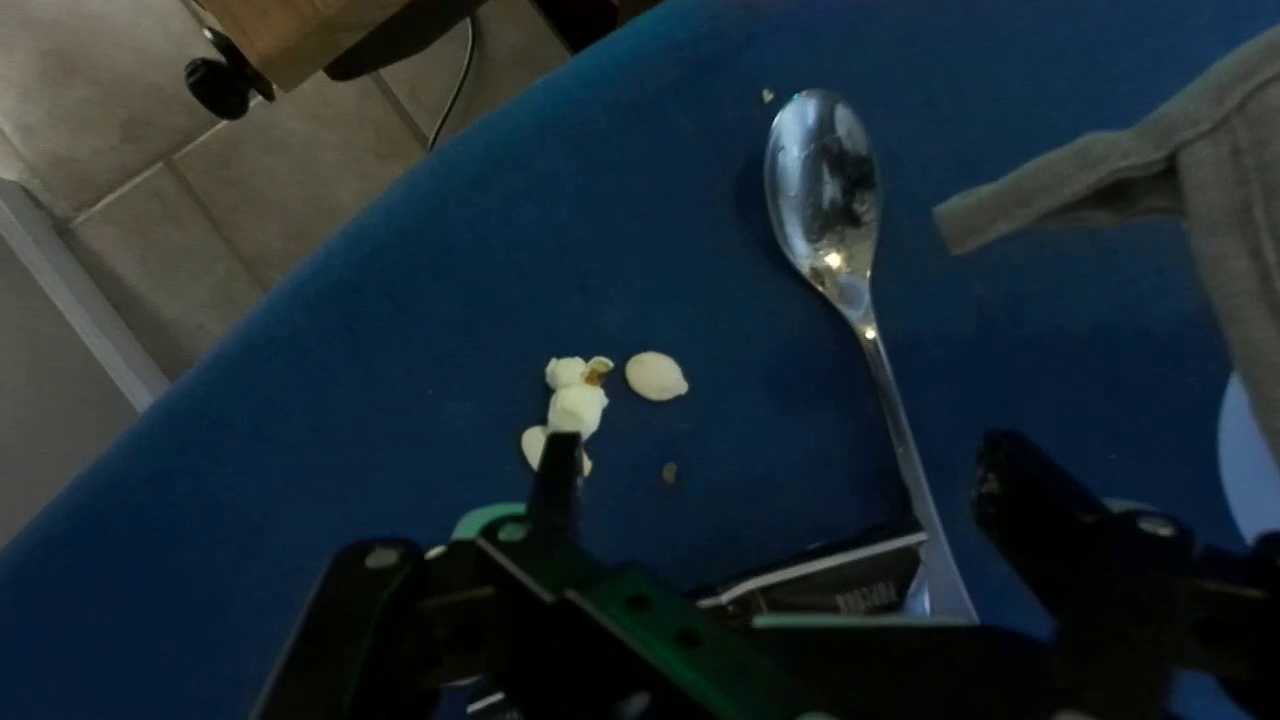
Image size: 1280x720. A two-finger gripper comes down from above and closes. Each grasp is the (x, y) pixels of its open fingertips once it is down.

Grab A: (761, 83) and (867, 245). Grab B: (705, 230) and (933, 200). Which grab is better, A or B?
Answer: B

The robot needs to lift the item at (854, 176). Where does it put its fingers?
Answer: [[718, 211], [907, 152]]

